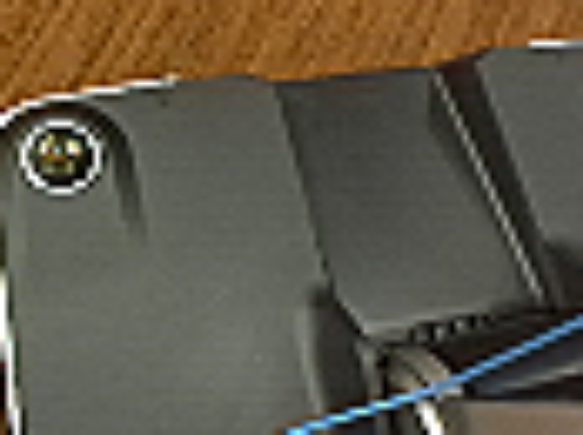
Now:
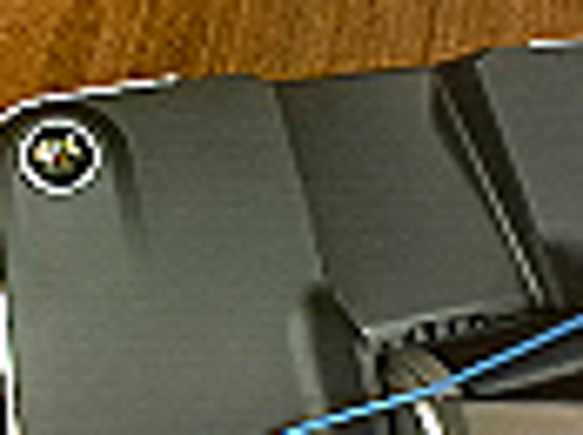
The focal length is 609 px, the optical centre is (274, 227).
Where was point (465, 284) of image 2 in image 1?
[470, 290]
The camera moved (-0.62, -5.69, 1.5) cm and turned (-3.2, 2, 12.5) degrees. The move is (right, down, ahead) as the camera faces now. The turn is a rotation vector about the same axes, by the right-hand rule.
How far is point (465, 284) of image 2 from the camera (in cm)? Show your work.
In image 1: (470, 290)
Lens distortion: small
With the camera's turn undone = (470, 290) rotated by (3.2, -2, -12.5) degrees = (452, 215)
Parallax in y = 215 - 284 = -69 px
Pixels from centre = 215 - 227 = -12 px
Depth = (focal length × move down - pixels from centre × move ahead) / parallax = (609 × (-5.69) - (-12) × 1.5) / (-69) = (-3465.21 - (-18)) / (-69) = -3447.21 / (-69) = 50.0 cm
